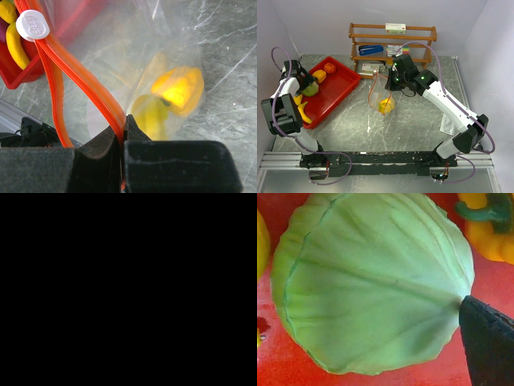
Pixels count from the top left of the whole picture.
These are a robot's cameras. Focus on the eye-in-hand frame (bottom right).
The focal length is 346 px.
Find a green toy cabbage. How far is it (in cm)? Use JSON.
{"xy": [373, 265], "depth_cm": 13.4}
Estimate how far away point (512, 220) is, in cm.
18.0
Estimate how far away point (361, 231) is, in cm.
13.6
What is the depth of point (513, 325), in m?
0.105
